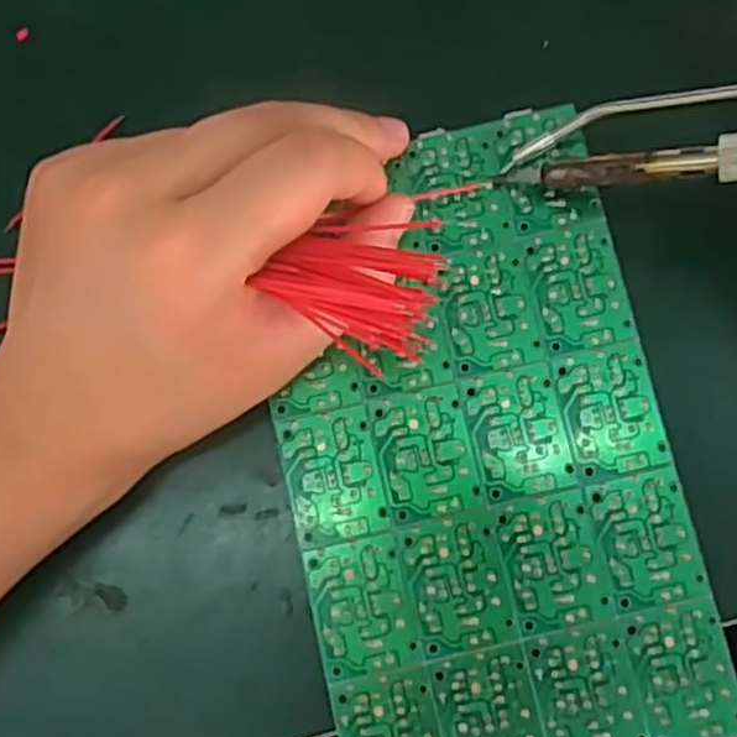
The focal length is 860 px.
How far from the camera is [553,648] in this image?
22.2 centimetres

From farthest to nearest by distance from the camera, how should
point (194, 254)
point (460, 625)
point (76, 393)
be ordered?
point (460, 625) > point (76, 393) > point (194, 254)

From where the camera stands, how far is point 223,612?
24.0cm

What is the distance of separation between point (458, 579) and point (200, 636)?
74 millimetres

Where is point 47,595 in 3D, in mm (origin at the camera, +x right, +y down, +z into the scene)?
(-89, 63, 240)

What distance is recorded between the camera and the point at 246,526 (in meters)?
0.244

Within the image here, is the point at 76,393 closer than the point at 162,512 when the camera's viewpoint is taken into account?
Yes

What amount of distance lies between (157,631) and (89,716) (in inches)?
1.12

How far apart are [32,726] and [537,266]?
0.614ft

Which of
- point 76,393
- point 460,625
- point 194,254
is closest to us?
point 194,254

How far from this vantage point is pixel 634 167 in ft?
0.727

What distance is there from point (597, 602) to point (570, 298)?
8.2cm

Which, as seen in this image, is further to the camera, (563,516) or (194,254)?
(563,516)

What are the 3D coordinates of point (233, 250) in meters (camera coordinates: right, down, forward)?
(-0.029, -0.026, 0.186)

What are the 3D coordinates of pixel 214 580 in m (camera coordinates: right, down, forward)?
(-0.043, 0.060, 0.242)

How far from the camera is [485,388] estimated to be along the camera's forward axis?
0.233 m

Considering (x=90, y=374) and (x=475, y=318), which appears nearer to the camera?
(x=90, y=374)

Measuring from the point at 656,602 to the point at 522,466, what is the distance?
0.049 metres

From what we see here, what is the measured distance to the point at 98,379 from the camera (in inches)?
7.93

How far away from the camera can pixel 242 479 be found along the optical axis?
0.805 ft

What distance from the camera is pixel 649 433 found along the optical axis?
0.755 feet

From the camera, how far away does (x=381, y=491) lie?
0.756ft

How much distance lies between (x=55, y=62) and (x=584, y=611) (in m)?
0.226
